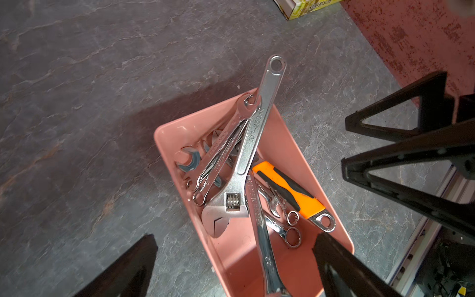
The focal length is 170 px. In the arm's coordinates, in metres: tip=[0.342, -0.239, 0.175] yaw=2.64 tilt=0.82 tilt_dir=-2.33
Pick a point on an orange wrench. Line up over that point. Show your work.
Orange wrench: pixel (290, 190)
Where the gripper would land: (208, 220)
Gap right in the image: about 0.104 m
Gap up in the image: about 0.038 m
Image right, in the arm's axes = (cos(yaw), sin(yaw)) = (cos(2.64), sin(2.64)) = (-0.877, 0.481)
Image up, in the arm's axes = (-sin(yaw), cos(yaw)) = (-0.481, -0.877)
Move = gap right * image right + gap up * image up = 0.104 * (-0.877, 0.481) + 0.038 * (-0.481, -0.877) = (-0.109, 0.017) m
New position = tip + move = (0.342, -0.239) + (-0.109, 0.017) = (0.233, -0.222) m
Length of the move = sqrt((-0.109)^2 + 0.017^2) = 0.110 m
Lined up before moving (within 0.02 m)? 0.110 >= 0.02, so no
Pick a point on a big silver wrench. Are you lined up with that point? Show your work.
Big silver wrench: pixel (247, 159)
Where the gripper would land: (208, 220)
Gap right in the image: about 0.045 m
Gap up in the image: about 0.075 m
Image right, in the arm's axes = (cos(yaw), sin(yaw)) = (cos(2.64), sin(2.64)) = (-0.877, 0.481)
Image up, in the arm's axes = (-sin(yaw), cos(yaw)) = (-0.481, -0.877)
Move = gap right * image right + gap up * image up = 0.045 * (-0.877, 0.481) + 0.075 * (-0.481, -0.877) = (-0.076, -0.044) m
New position = tip + move = (0.342, -0.239) + (-0.076, -0.044) = (0.266, -0.283) m
Length of the move = sqrt((-0.076)^2 + (-0.044)^2) = 0.088 m
Lined up (within 0.02 m)? 0.088 >= 0.02, so no
